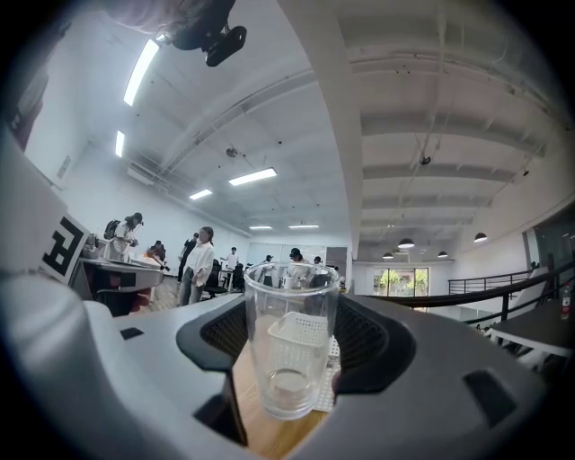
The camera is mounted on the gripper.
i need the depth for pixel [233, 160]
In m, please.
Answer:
3.30 m
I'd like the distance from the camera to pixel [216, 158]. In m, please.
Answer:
3.24 m
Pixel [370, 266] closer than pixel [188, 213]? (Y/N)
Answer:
N
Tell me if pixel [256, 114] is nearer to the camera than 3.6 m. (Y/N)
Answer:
Y
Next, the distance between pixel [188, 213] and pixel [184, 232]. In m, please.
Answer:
0.77 m
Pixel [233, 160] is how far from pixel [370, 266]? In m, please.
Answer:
6.65 m
